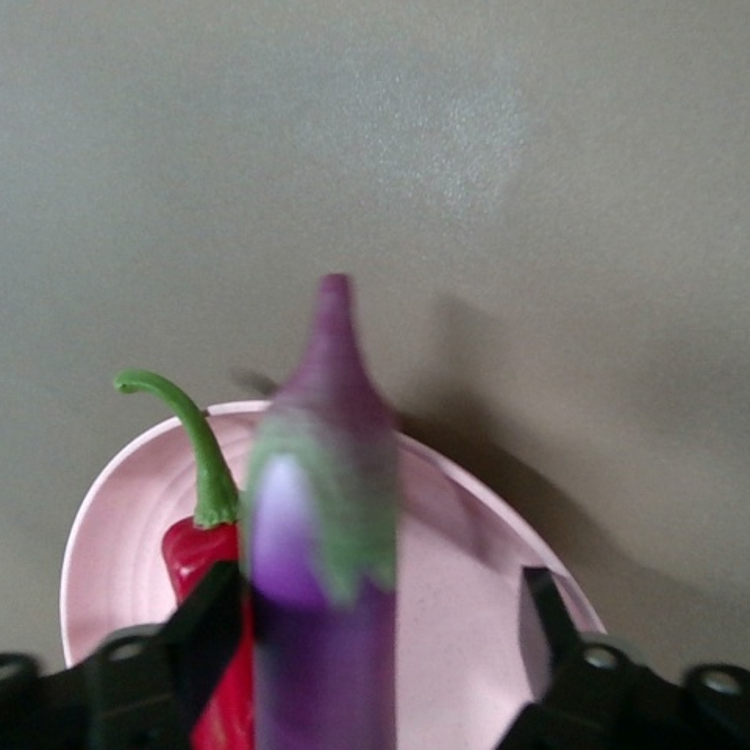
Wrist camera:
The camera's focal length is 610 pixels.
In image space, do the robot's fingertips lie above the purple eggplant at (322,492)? no
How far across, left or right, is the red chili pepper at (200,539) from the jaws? 5.1 cm to the left
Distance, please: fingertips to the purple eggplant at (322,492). 5.1 cm
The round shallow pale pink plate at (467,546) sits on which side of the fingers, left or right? right
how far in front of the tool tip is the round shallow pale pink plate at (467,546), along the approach 1.4 cm
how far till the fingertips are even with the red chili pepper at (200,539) 0.8 cm
